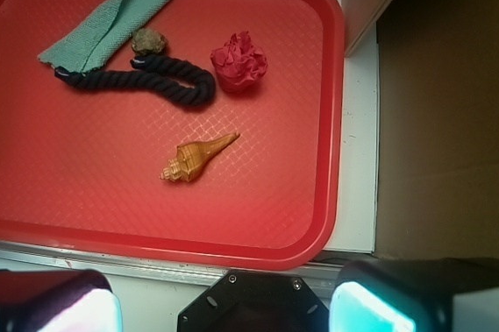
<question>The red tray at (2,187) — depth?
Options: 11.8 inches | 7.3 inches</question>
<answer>11.8 inches</answer>
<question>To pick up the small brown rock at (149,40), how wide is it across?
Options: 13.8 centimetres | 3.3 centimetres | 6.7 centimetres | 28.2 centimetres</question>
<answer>3.3 centimetres</answer>
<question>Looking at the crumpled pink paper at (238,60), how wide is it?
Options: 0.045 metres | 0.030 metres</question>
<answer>0.045 metres</answer>
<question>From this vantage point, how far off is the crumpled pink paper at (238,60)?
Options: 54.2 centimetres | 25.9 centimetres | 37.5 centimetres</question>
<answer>25.9 centimetres</answer>
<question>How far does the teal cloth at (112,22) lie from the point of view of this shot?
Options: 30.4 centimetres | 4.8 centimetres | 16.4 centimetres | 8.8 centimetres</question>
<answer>30.4 centimetres</answer>
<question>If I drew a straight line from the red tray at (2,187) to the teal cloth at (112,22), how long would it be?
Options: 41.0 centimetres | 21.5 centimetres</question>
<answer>21.5 centimetres</answer>
